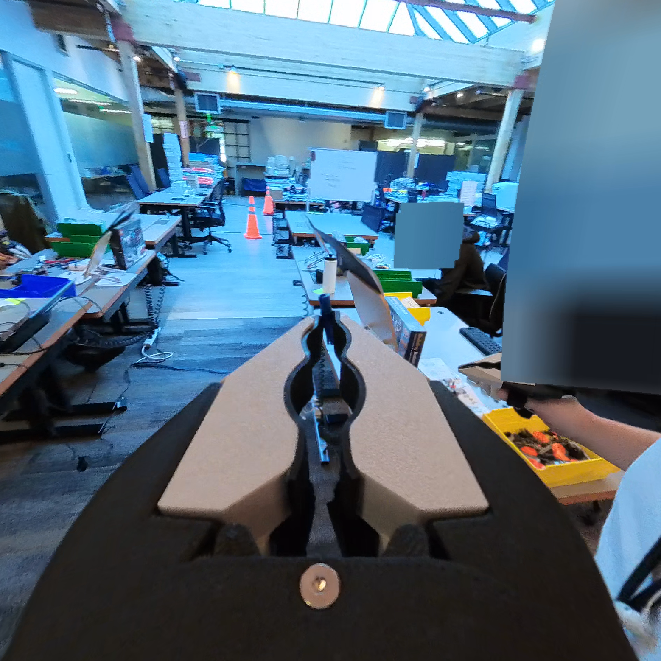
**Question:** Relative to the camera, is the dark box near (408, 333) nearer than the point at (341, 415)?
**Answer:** yes

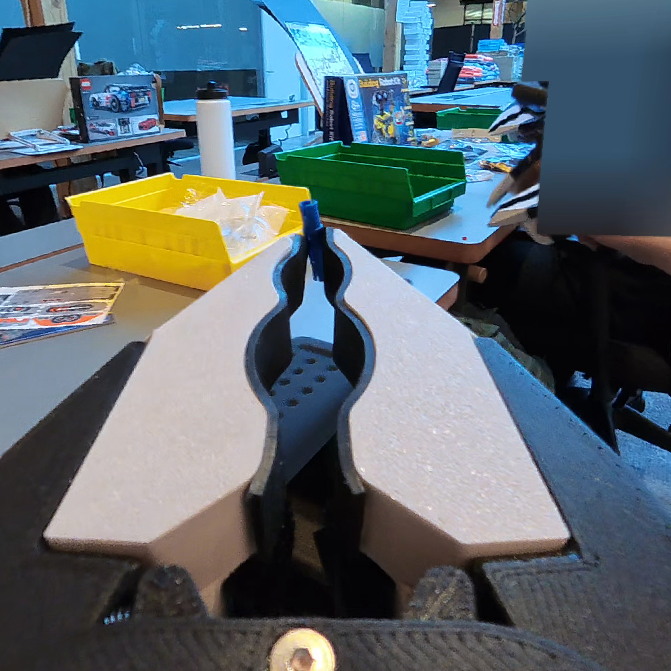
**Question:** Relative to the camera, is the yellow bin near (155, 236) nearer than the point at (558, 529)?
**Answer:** no

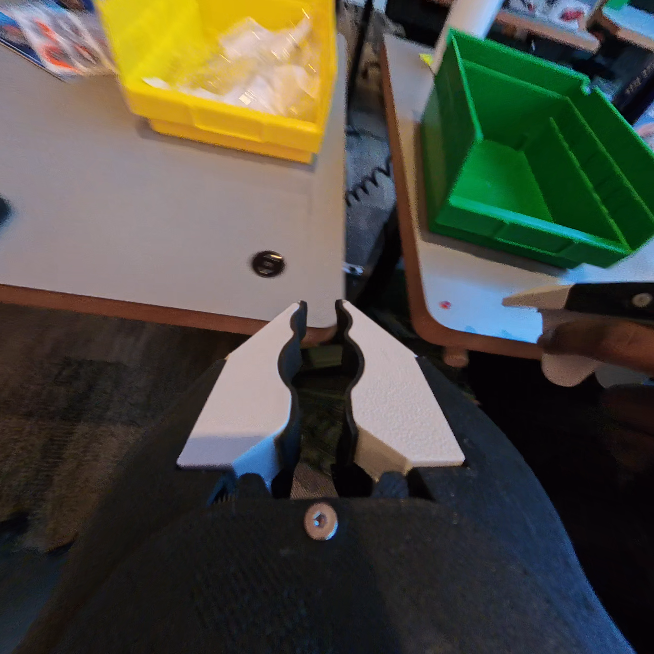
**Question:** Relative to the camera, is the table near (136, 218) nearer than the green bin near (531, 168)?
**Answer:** yes

